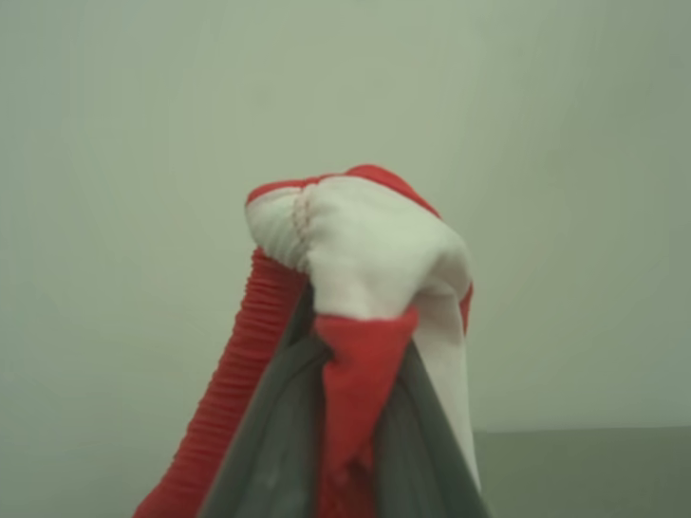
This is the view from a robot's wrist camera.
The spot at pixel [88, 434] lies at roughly 47.8 cm from the camera.
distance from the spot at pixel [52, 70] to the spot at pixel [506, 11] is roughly 46.7 cm
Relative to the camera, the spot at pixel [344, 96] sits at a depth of 48.5 cm.
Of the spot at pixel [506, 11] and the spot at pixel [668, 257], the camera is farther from the spot at pixel [668, 257].
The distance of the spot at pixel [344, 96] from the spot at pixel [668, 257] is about 45.9 cm.
